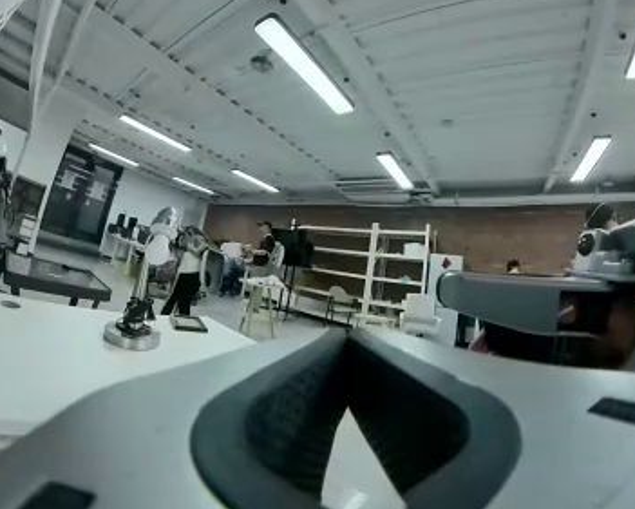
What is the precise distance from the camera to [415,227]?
4.89 m

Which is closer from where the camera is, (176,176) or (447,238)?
(447,238)

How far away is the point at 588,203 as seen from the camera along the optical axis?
3.30 metres

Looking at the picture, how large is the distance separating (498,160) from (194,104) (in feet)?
14.66

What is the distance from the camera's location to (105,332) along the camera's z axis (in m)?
0.61

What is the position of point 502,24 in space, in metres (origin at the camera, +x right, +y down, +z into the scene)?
(1.330, -1.578, 1.238)

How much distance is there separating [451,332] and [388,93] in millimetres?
3508

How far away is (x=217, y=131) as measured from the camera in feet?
13.13

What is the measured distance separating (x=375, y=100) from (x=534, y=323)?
2627 millimetres

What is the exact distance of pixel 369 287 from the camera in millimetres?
4771

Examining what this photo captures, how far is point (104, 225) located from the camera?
198.70 inches

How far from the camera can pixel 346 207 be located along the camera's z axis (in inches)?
220.52

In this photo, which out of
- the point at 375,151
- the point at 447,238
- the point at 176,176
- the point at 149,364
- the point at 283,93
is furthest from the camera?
the point at 176,176

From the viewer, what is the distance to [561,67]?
1421 mm

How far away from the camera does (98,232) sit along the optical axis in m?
4.98

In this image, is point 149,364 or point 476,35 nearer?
point 149,364

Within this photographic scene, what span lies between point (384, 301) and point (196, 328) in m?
4.27

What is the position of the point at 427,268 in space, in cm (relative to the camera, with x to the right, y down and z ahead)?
(177.4, 28.2, 428.0)

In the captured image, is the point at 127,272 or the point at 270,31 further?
the point at 127,272

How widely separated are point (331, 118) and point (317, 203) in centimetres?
286.8

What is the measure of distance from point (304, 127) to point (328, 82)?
64.13 inches

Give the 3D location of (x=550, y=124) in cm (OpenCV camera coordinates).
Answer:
(264.9, -133.6, 220.6)

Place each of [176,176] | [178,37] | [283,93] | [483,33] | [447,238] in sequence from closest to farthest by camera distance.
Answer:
1. [483,33]
2. [178,37]
3. [283,93]
4. [447,238]
5. [176,176]
